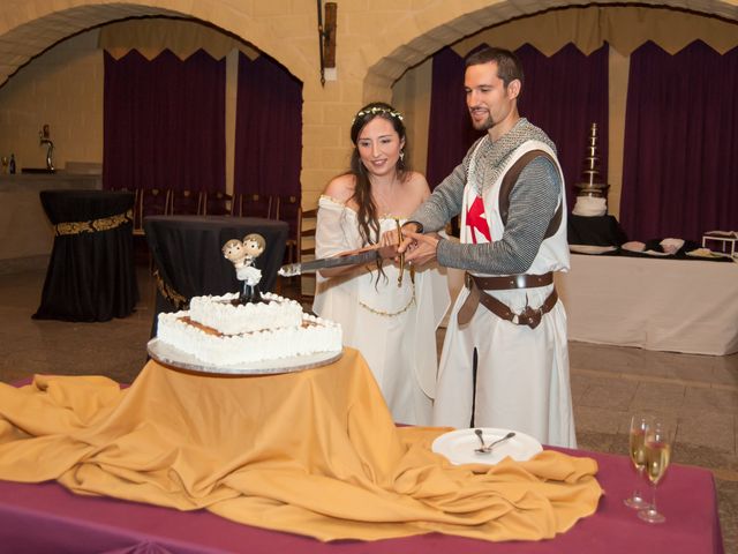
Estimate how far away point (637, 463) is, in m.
1.718
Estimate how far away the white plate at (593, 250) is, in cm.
596.1
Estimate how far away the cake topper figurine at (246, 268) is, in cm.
197.6
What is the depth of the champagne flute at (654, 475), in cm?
166.1
